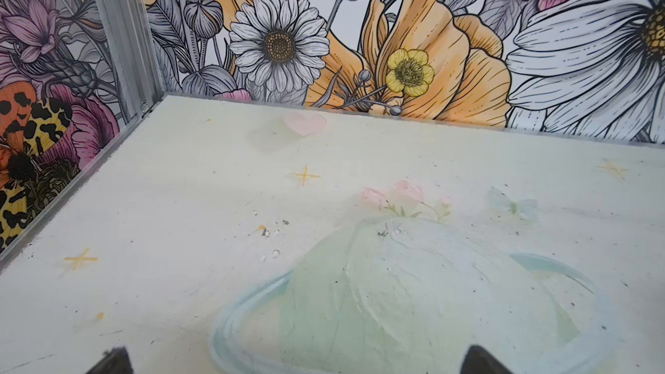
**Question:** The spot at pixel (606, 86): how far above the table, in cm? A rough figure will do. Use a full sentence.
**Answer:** The spot at pixel (606, 86) is 5 cm above the table.

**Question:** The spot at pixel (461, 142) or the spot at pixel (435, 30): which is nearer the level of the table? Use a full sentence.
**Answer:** The one that's lower is the spot at pixel (461, 142).

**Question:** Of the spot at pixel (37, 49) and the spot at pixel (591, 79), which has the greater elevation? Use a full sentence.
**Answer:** The one that's higher is the spot at pixel (37, 49).

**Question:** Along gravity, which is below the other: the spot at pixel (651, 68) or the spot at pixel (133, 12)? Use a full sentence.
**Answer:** Of the spot at pixel (651, 68) and the spot at pixel (133, 12), the spot at pixel (651, 68) is lower.

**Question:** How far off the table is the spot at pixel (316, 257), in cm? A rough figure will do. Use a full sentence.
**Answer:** Relative to the table, the height of the spot at pixel (316, 257) is 0 cm.

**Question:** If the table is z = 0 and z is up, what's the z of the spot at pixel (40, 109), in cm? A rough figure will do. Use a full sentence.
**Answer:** The spot at pixel (40, 109) is 4 cm above the table.

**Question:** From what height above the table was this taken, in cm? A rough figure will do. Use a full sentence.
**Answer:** The lens's height over the table is 21 cm.

